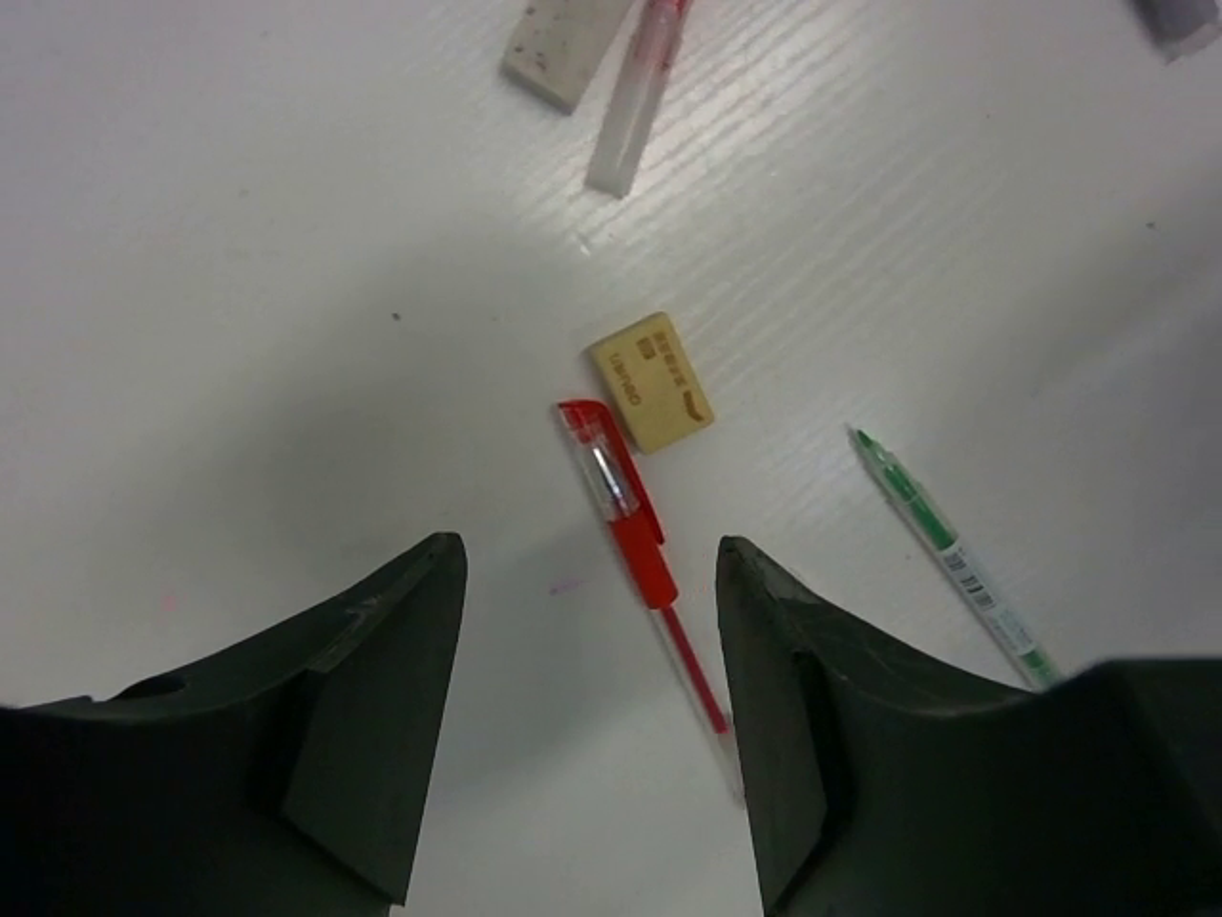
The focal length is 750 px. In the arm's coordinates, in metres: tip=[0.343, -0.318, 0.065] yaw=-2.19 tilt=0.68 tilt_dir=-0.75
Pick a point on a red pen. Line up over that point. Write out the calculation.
Red pen: at (600, 447)
Spot straight below the gripper: (571, 479)
Gap right in the picture ≈ 0.008 m
Gap up in the picture ≈ 0.009 m
Picture right, in the arm's axes = (cos(yaw), sin(yaw)) = (cos(-2.19), sin(-2.19)) = (-0.580, -0.814)
Picture up, in the arm's axes = (-sin(yaw), cos(yaw)) = (0.814, -0.580)
Move = gap right · picture right + gap up · picture up = 0.008 · (-0.580, -0.814) + 0.009 · (0.814, -0.580) = (0.003, -0.012) m
New position = tip + move = (0.343, -0.318) + (0.003, -0.012) = (0.346, -0.330) m
Length of the move = √(0.003² + (-0.012)²) = 0.012 m
Lined up before moving (within 0.02 m)? 0.012 < 0.02, so yes
